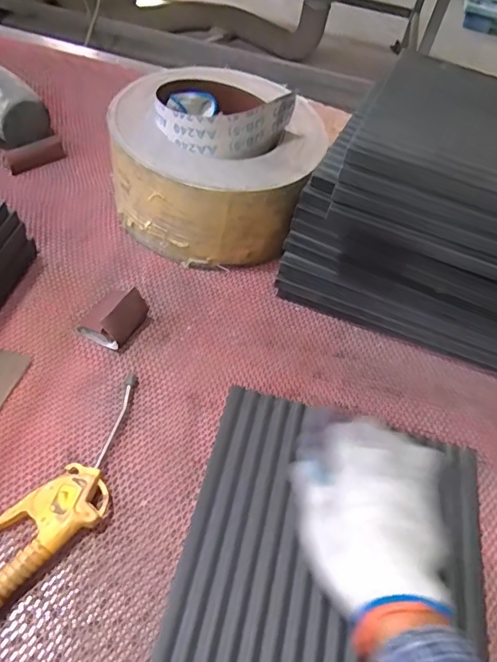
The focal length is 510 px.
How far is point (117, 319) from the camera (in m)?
0.493
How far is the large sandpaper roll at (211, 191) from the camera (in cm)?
60.9
